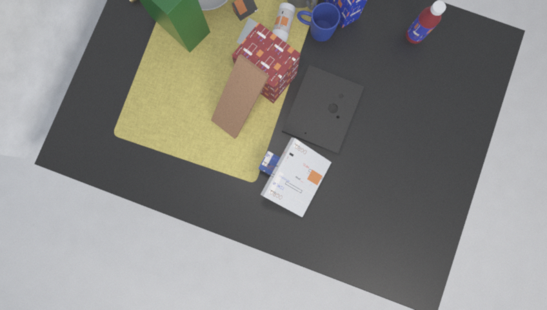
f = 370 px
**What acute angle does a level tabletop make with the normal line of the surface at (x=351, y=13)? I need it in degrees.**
0 degrees

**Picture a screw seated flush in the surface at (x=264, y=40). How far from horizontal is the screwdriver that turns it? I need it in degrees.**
90 degrees

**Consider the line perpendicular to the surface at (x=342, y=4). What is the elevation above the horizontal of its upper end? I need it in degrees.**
0 degrees

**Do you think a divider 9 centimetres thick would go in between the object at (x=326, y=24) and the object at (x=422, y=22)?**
yes

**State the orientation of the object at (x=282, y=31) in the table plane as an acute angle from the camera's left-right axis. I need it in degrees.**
75 degrees

